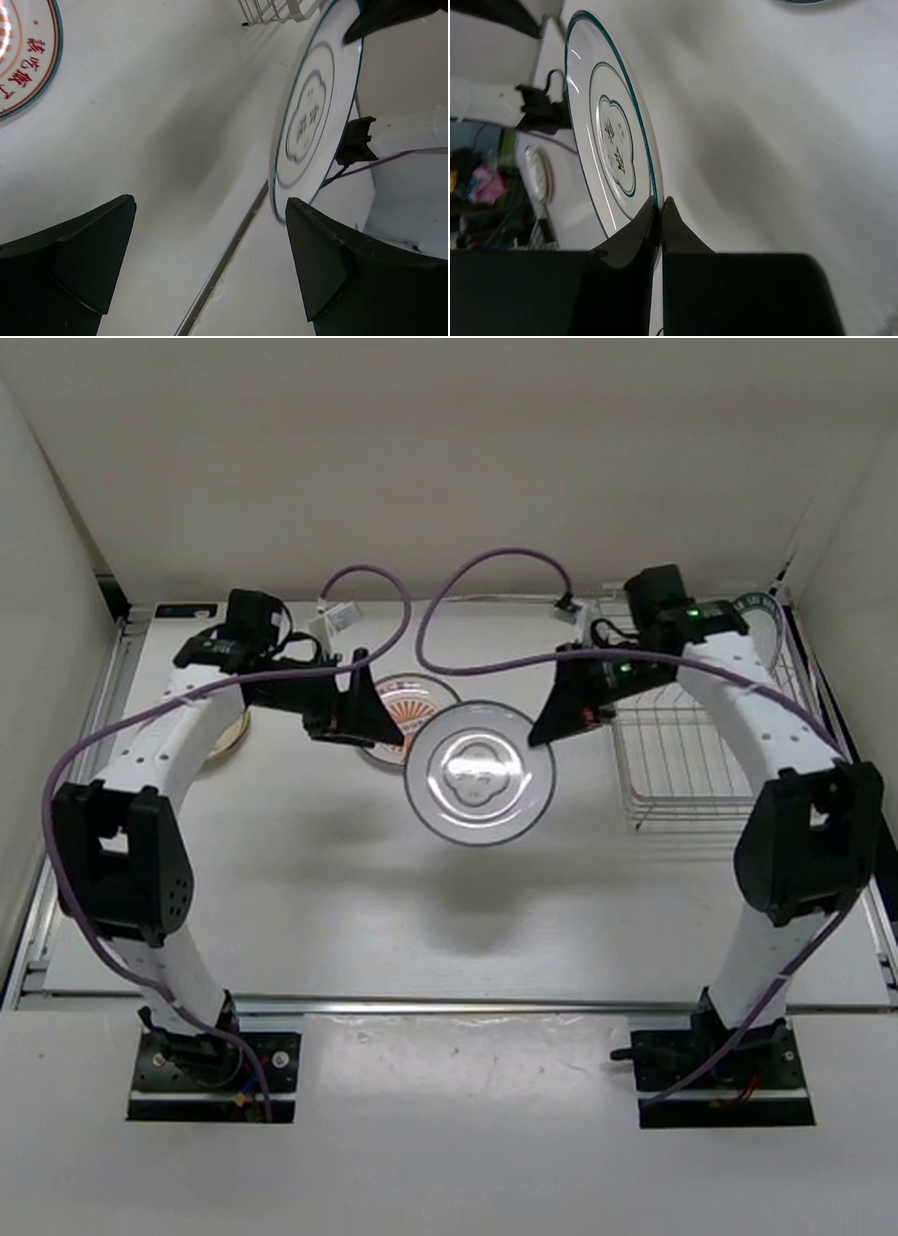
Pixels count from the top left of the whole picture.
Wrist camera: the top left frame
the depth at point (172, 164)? 36.8 centimeters
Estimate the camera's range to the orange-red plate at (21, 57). 23.8 centimeters
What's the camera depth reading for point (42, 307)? 7.6 centimeters
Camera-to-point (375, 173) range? 106.9 centimeters
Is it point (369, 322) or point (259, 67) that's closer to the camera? point (369, 322)
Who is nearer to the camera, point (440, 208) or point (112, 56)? point (112, 56)
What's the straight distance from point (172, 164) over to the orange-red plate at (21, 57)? 19.4 centimeters
